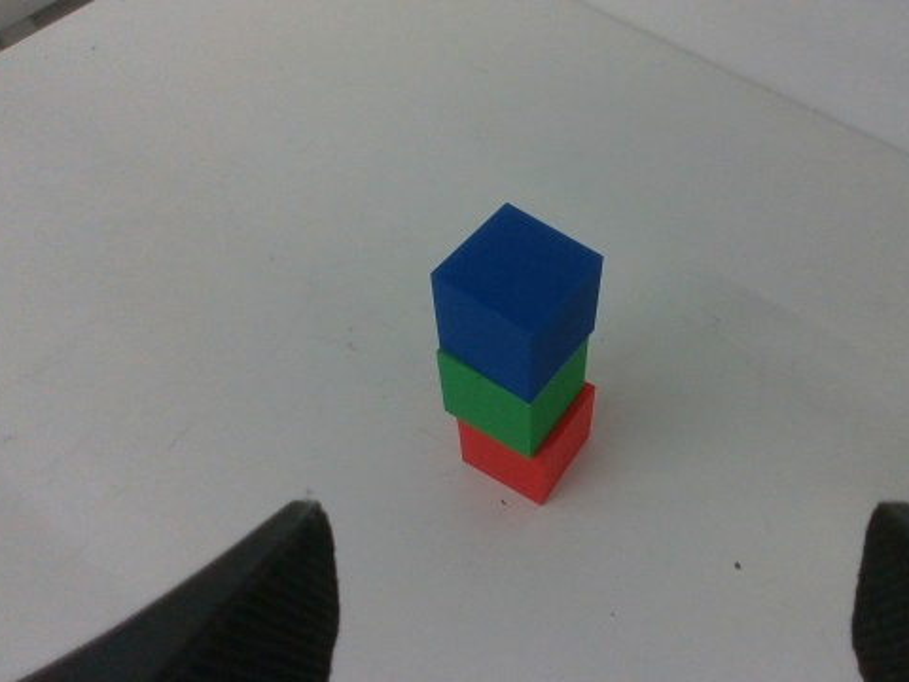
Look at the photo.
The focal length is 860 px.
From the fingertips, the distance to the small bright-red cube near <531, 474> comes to 308 millimetres.
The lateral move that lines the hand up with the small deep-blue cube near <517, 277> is 20 millimetres to the left.
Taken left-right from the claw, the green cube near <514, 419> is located 24 millimetres to the left.
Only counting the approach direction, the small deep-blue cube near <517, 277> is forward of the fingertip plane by 224 millimetres.
